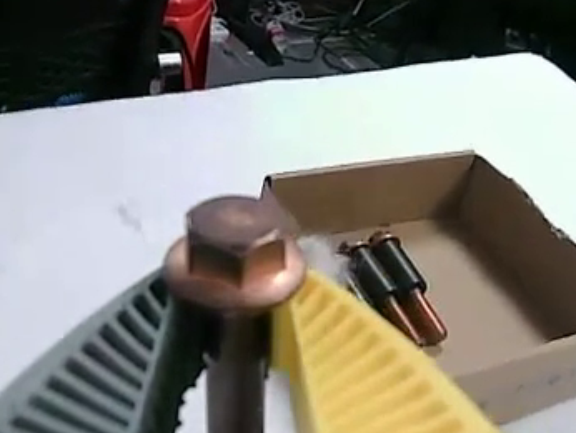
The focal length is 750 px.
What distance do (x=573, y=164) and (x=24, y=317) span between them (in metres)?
0.437

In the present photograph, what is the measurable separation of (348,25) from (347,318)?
225.9cm

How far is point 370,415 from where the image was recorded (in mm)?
95

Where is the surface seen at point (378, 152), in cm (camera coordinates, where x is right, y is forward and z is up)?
(6.6, 54.7, 4.7)

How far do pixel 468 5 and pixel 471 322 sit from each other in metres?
1.523

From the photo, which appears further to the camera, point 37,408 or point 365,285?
point 365,285

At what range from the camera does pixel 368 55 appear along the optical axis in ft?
7.021

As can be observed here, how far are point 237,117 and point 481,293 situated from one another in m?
0.218

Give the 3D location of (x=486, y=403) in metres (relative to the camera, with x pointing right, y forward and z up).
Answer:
(0.089, 0.348, -0.083)

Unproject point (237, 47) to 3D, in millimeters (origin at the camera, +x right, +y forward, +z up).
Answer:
(-138, 2014, 460)

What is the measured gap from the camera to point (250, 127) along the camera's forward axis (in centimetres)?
53.8

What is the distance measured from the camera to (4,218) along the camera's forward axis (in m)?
0.413

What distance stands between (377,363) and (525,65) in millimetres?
708

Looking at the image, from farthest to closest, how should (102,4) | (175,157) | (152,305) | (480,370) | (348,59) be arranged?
(348,59), (102,4), (175,157), (480,370), (152,305)

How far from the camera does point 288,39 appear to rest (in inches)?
83.58

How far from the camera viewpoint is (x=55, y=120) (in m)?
0.498

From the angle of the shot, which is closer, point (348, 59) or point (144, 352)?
point (144, 352)

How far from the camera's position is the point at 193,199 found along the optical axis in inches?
17.93

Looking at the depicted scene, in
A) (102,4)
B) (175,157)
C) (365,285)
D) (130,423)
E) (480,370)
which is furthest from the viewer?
(102,4)

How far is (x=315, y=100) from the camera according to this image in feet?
1.941

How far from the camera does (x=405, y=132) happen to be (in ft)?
1.904

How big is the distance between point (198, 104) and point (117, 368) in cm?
46.5

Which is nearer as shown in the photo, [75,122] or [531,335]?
[531,335]
